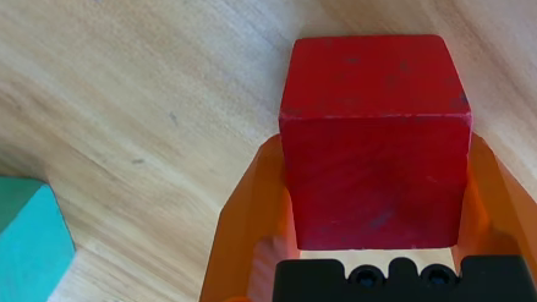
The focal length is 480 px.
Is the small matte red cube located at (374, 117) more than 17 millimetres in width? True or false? True.
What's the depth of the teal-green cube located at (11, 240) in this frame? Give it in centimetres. 15.2 centimetres.
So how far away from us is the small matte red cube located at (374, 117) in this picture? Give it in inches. 3.8 inches.
